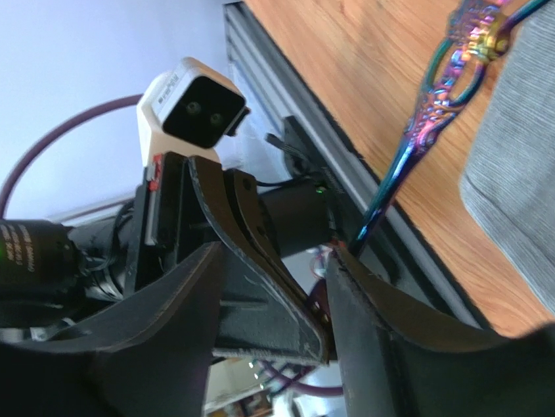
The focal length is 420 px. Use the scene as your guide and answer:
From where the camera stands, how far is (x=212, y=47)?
576 mm

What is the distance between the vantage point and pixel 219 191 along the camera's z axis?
22.5cm

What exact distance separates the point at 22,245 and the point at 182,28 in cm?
39.7

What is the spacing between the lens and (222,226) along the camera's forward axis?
20.9 cm

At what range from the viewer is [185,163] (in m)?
0.227

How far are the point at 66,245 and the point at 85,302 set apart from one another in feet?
0.137

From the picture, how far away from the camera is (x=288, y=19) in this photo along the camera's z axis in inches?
14.46

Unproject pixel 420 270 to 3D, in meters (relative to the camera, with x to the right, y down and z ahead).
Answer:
(0.100, 0.044, 0.297)

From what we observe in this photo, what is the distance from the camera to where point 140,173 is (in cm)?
69.4

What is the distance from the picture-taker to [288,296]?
18.9cm

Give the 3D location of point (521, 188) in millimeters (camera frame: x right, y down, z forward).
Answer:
(88, -7, 151)

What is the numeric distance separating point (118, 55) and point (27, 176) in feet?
0.779

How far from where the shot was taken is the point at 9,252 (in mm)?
226

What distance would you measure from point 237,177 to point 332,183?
5.37 inches

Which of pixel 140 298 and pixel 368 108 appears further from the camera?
pixel 368 108

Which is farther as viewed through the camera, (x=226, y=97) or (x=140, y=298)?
(x=226, y=97)

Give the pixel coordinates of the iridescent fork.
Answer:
(440, 116)

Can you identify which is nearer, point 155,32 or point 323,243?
point 323,243
